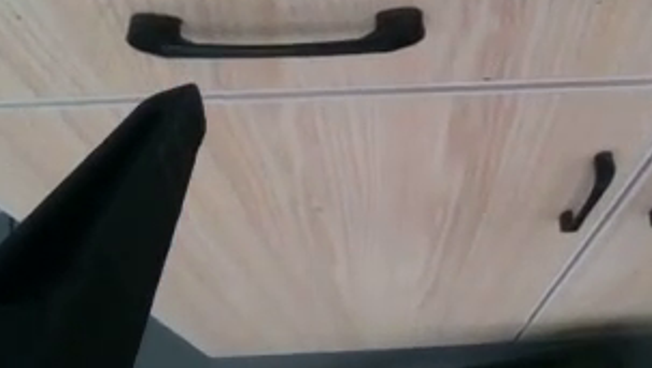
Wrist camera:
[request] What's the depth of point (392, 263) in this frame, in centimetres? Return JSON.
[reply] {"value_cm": 64.8}
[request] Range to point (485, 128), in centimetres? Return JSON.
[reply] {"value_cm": 40.4}
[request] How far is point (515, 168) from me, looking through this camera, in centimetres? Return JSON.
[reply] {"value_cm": 45.6}
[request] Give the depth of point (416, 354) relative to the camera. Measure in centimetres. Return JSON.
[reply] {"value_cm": 103.8}
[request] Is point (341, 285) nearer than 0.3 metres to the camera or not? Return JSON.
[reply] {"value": false}
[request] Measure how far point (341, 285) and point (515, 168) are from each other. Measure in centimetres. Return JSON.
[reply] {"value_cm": 29.0}
